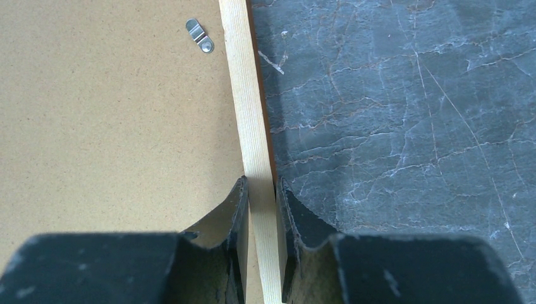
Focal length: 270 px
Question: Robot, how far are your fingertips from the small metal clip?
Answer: I'd put it at 95 millimeters.

